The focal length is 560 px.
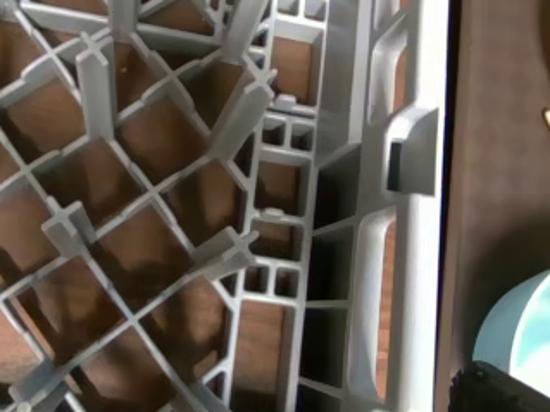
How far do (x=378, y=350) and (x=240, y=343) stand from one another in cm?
6.7

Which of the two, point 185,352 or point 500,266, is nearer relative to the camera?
point 185,352

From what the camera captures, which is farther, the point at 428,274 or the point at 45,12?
the point at 45,12

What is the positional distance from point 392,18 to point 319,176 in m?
0.074

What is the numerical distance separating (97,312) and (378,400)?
0.123 meters

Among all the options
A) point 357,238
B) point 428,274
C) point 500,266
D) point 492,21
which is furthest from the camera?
point 492,21

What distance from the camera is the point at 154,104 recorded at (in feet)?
0.837

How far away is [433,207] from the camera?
6.97 inches

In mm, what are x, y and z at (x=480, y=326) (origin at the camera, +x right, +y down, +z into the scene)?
(96, 57, 281)

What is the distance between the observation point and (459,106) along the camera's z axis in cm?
30.1

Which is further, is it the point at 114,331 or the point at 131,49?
the point at 131,49

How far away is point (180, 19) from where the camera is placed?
264 millimetres

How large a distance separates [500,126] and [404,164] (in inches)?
5.31

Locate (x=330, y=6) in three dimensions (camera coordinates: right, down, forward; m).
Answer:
(0.026, -0.098, 0.277)

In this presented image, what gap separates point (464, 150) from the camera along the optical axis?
29.8 centimetres

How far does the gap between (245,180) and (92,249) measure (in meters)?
0.074

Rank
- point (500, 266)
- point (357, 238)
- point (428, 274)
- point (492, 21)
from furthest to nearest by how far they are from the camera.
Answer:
point (492, 21) → point (500, 266) → point (357, 238) → point (428, 274)

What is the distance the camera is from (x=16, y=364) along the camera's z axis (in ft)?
0.734

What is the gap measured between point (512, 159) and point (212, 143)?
0.162 m

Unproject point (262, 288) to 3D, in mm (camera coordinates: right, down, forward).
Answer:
(-6, 36, 246)

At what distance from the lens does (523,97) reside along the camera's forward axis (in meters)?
0.314

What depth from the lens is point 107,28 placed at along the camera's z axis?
24.8 cm

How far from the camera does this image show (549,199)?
305 millimetres
